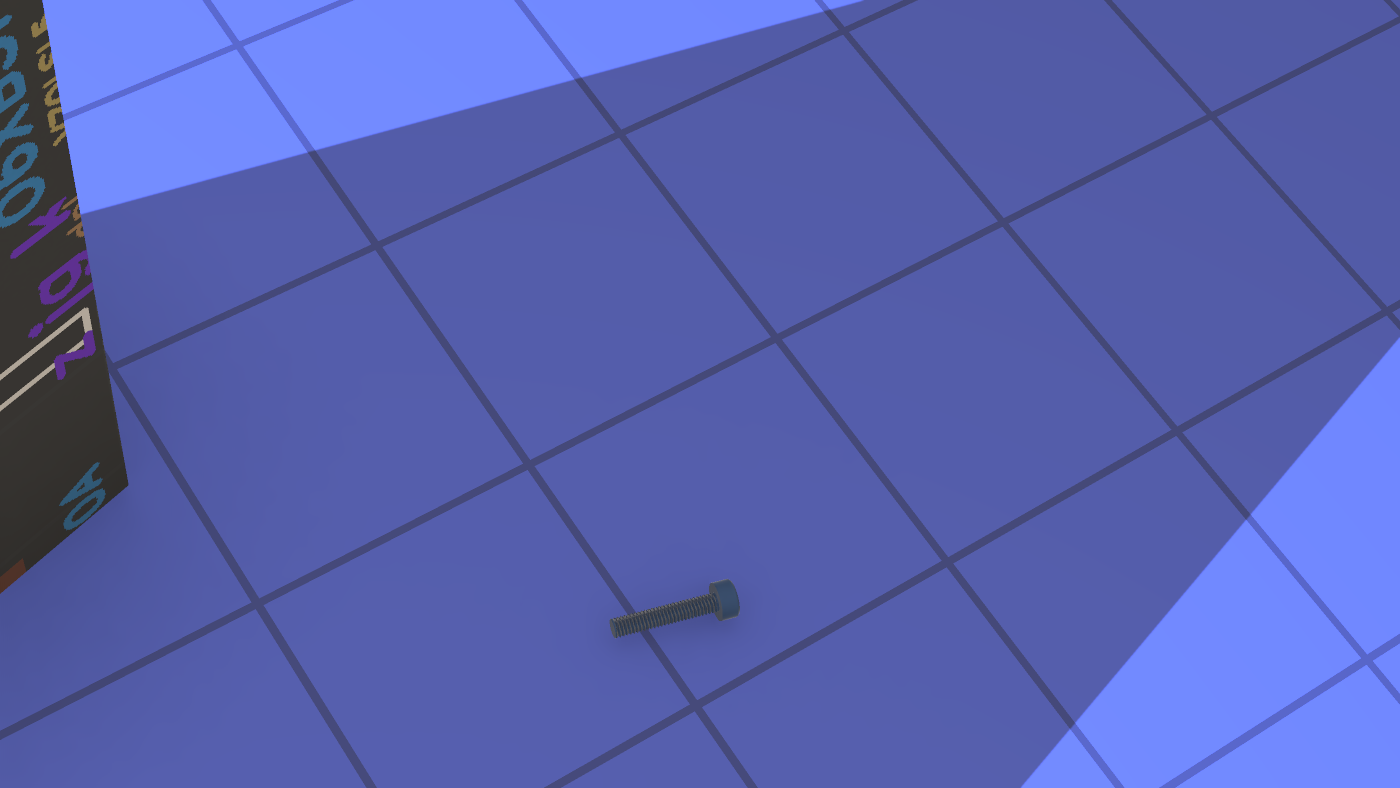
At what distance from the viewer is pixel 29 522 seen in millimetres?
334

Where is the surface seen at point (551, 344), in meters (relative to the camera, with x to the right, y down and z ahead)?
(-0.023, -0.008, 0.373)

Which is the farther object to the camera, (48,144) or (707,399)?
(707,399)

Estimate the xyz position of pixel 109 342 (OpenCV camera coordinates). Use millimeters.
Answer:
(-88, -8, 364)

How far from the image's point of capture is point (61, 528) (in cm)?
34.3

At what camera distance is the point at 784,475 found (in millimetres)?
366

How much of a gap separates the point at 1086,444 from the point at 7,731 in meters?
0.164

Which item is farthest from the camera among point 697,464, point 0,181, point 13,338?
point 697,464

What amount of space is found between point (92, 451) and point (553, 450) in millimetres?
68

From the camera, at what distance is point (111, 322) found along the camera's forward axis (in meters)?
0.366

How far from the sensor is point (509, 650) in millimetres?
346

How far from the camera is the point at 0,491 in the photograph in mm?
321

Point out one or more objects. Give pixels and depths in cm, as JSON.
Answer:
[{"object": "bolt", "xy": [677, 611], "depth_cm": 34.7}]

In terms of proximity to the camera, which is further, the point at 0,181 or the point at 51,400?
the point at 51,400

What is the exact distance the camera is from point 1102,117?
1.340 ft

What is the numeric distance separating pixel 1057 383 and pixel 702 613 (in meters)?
0.072

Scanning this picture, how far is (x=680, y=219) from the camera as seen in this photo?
0.388 metres

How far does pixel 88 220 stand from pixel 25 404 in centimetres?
6.9
